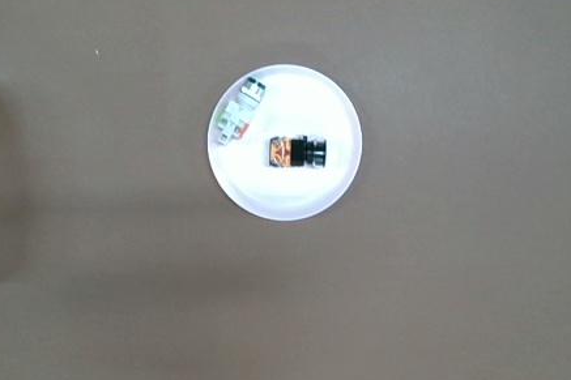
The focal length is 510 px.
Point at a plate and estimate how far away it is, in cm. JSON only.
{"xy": [302, 103], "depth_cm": 60.7}
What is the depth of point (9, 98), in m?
0.618
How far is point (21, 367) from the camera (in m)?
0.677
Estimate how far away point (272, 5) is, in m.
0.594
